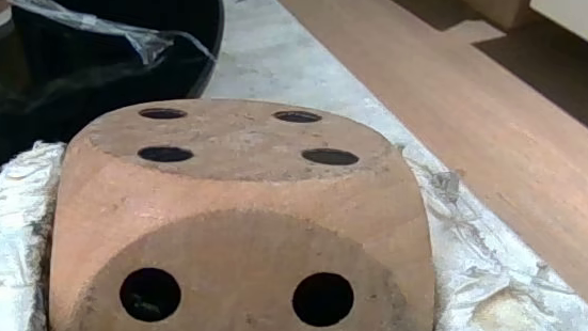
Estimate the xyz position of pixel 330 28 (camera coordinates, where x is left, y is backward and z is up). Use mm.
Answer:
(-71, -1638, 311)

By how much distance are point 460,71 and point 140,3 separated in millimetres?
934

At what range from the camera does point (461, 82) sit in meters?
1.481

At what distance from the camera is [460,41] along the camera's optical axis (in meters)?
1.617

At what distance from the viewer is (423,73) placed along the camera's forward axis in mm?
1504

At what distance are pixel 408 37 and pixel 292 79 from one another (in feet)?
1.083

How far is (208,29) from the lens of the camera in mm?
685

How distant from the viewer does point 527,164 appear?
1280mm

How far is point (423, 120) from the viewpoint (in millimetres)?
1368

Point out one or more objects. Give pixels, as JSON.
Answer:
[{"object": "beige die", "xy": [240, 306]}]

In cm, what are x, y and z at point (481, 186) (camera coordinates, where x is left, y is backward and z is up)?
(-30.1, -122.2, -3.7)

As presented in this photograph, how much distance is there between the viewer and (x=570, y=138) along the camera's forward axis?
53.27 inches

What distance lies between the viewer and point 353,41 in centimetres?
159.7
